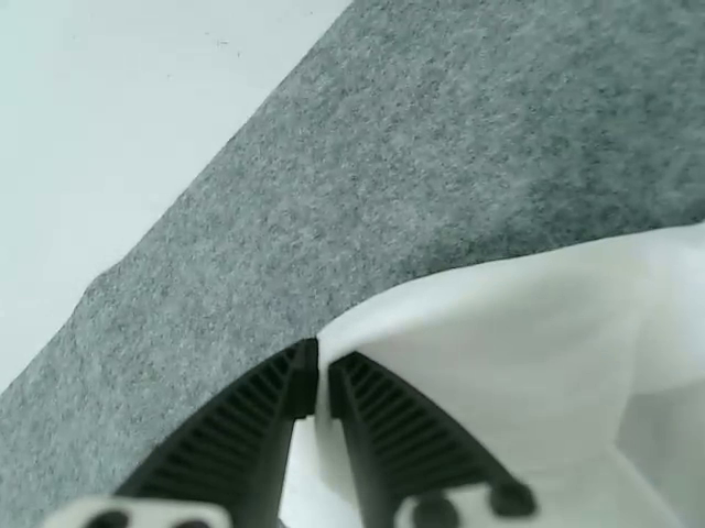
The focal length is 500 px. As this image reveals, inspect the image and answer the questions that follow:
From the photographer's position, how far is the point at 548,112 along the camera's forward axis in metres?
0.19

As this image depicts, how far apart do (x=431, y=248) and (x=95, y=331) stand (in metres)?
0.22

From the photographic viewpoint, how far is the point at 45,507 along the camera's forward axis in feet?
0.90

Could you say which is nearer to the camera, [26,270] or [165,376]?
[165,376]

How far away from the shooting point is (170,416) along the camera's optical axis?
247mm

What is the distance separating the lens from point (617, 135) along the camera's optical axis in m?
0.18

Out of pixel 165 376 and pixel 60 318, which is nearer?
pixel 165 376

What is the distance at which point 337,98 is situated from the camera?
10.20 inches

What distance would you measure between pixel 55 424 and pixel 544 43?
1.070ft

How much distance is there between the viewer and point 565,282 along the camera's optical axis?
0.15 meters

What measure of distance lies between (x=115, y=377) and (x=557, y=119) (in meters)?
0.26

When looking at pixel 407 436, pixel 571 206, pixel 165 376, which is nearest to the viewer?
pixel 407 436

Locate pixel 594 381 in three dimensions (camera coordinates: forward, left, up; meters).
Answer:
(0.147, -0.072, -0.034)

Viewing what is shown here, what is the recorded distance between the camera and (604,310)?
14.7 centimetres

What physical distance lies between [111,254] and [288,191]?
0.431 feet

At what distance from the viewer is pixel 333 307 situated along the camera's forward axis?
21.8cm

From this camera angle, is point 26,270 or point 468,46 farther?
point 26,270

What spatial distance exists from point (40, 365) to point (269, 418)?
291mm

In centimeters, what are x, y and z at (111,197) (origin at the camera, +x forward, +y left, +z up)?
(28.5, 13.7, 3.9)

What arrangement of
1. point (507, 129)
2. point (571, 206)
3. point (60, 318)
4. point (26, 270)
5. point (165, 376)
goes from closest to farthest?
1. point (571, 206)
2. point (507, 129)
3. point (165, 376)
4. point (26, 270)
5. point (60, 318)

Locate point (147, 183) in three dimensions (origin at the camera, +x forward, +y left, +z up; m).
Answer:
(0.289, 0.118, 0.048)

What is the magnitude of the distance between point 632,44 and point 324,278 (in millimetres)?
151

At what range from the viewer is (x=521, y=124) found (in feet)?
0.65
